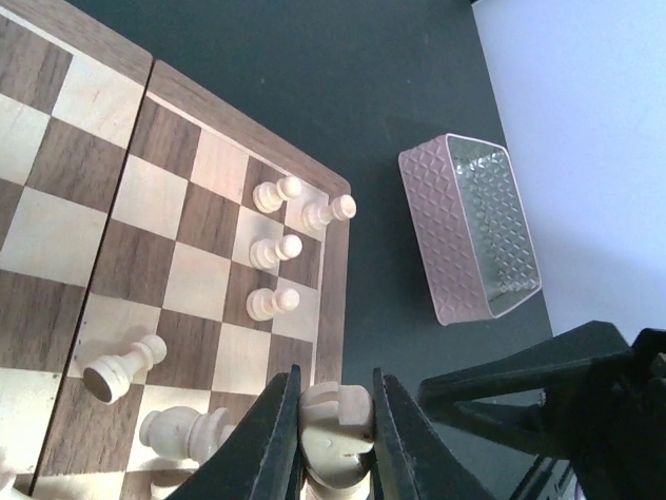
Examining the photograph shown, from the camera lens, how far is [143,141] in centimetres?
18.2

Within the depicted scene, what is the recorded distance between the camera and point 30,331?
5.40 inches

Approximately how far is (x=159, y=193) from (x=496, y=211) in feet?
1.381

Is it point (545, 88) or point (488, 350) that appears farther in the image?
point (545, 88)

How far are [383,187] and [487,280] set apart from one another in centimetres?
20.8

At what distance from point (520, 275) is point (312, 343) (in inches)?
13.81

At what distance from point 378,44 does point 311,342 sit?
32.4 centimetres

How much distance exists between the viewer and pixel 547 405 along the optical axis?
0.585 feet

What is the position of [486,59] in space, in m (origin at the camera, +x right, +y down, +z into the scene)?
(0.271, -0.337, 0.728)

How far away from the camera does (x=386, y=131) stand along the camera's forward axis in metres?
0.390

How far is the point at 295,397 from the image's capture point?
0.259ft

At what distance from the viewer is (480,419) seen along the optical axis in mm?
168

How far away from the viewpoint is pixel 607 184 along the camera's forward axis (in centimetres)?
61.4

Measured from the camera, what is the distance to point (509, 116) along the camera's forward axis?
0.703 metres

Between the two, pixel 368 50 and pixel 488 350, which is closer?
pixel 368 50

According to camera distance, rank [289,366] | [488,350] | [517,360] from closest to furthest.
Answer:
[517,360]
[289,366]
[488,350]

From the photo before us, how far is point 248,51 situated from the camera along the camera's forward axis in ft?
0.909

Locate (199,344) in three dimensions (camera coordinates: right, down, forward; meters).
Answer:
(-0.059, 0.041, 0.181)

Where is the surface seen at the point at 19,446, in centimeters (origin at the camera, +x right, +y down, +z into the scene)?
(-9.9, 6.2, 12.9)

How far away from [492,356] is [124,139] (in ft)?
1.377

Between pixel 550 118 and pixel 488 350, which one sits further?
pixel 550 118

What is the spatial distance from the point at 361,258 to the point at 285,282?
0.107 m

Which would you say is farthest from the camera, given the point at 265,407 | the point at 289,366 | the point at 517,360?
the point at 289,366
